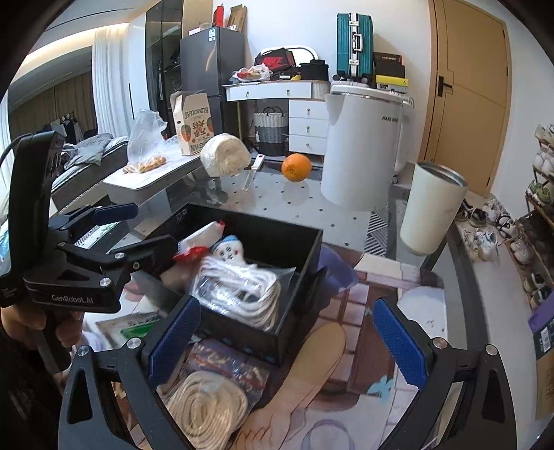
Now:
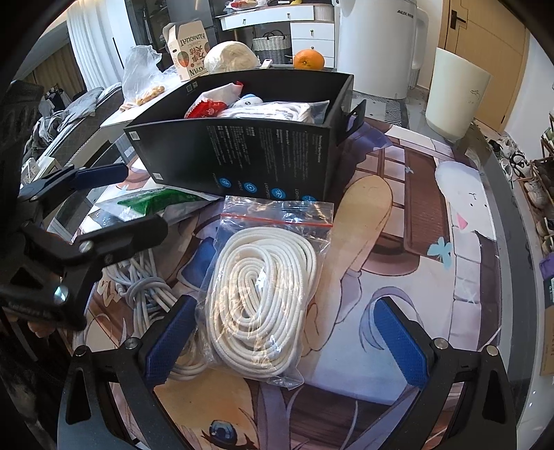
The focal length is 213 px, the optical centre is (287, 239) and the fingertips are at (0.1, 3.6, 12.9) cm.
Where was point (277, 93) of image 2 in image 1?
[255, 237]
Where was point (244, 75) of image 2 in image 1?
[227, 214]
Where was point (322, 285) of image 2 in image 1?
[275, 416]
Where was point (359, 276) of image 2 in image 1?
[305, 411]
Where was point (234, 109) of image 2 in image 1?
[214, 262]
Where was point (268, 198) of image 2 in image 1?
[238, 350]
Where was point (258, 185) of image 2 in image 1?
[231, 340]
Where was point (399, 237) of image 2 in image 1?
[343, 381]
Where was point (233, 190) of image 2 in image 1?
[213, 336]
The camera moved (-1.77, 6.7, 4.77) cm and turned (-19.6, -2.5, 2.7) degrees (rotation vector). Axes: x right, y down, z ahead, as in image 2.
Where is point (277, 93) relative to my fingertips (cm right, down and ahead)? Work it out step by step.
Same point in image 1: (255, 237)
Lens distortion: too large to triangulate
Estimated depth ≈ 17.7 cm
Right of the camera ≈ -1.0 cm
Down from the camera ≈ -14.8 cm
From the fingertips = (right, down, depth) - fingertips = (-1.0, -14.8, 17.7) - (0.1, 3.6, 12.9) = (-1.1, -18.4, 4.8) cm
Between the fingers? no
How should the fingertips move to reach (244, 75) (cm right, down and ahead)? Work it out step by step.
Same point in image 1: (227, 214)
Lens distortion: too large to triangulate
Estimated depth ≈ 16.8 cm
Right of the camera ≈ -4.4 cm
Down from the camera ≈ -16.9 cm
From the fingertips = (right, down, depth) - fingertips = (-4.4, -16.9, 16.8) - (0.1, 3.6, 12.9) = (-4.5, -20.5, 3.9) cm
Between the fingers? no
